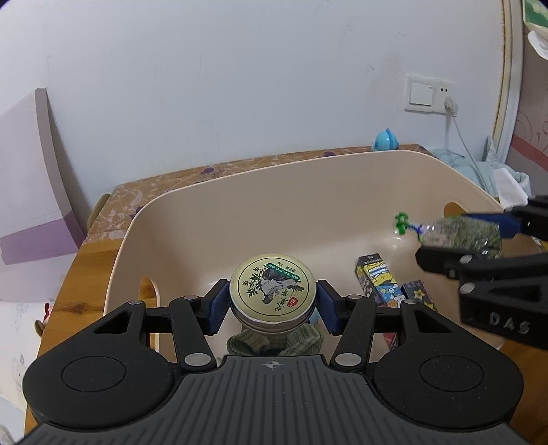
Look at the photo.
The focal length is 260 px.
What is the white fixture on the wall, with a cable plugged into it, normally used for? Supplying electrical power
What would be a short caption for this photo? Gripper holding a jar lid over a bin
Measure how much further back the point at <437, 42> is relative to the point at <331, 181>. 14.0 centimetres
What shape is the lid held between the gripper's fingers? Round
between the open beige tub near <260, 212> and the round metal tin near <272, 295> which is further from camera The open beige tub
